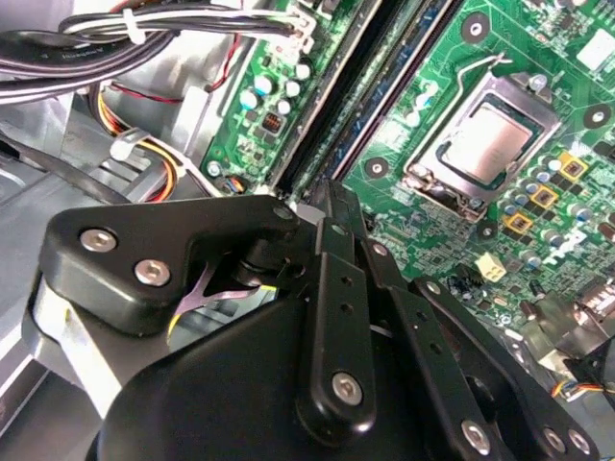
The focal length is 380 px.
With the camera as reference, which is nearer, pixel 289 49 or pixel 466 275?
pixel 289 49

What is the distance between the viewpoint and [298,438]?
61 mm

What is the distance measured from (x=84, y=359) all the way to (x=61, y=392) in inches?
5.71

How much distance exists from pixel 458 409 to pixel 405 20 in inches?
6.03

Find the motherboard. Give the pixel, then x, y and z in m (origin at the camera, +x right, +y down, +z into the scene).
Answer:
(538, 58), at (0.104, -0.076, 0.169)

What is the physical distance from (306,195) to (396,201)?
0.163 ft

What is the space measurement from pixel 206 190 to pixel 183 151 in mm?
25

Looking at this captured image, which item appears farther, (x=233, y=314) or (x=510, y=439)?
(x=233, y=314)

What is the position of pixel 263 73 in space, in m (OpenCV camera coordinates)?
(-0.020, -0.071, 0.175)

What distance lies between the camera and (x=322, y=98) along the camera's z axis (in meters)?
0.164

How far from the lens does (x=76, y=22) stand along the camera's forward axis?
0.119 metres

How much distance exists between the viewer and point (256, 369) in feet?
0.226

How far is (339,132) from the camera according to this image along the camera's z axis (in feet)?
0.610

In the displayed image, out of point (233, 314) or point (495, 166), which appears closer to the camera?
point (495, 166)

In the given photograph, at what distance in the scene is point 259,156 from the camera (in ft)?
0.652

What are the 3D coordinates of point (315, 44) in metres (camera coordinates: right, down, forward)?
(0.004, -0.081, 0.168)

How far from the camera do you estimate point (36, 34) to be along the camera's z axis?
0.116 meters

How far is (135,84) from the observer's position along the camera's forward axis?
198 mm
